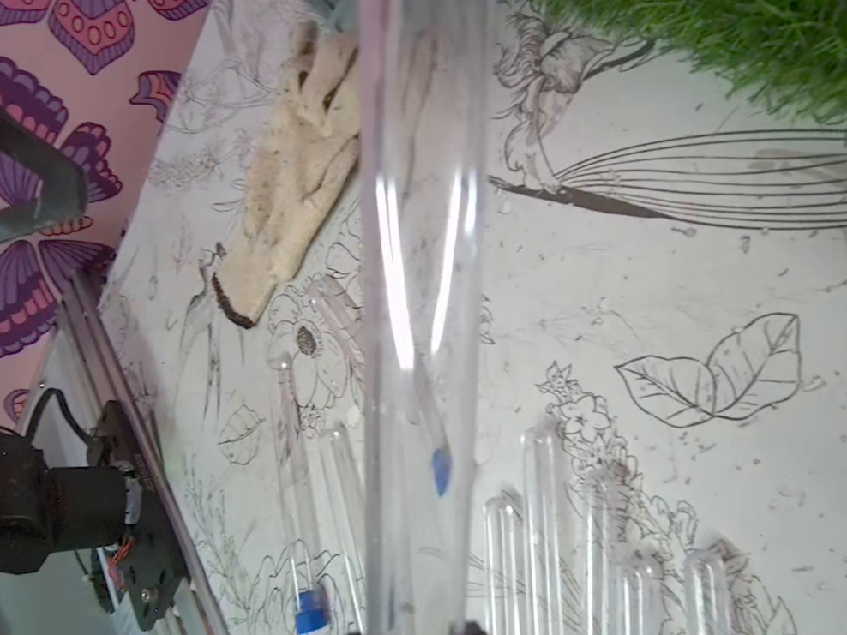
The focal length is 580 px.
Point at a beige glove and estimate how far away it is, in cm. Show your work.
Position in the image: (303, 160)
Opposite edges: (246, 326), (349, 33)
Size in pixels = √((349 − 246)² + (326 − 33)²) = 311 px
True size ≈ 19.7 cm
Depth = focal length × true size ÷ size in pixels = 580 × 19.7 ÷ 311 = 36.7 cm
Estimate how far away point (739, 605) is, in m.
0.203
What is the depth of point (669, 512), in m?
0.221
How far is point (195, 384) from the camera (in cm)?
47.4
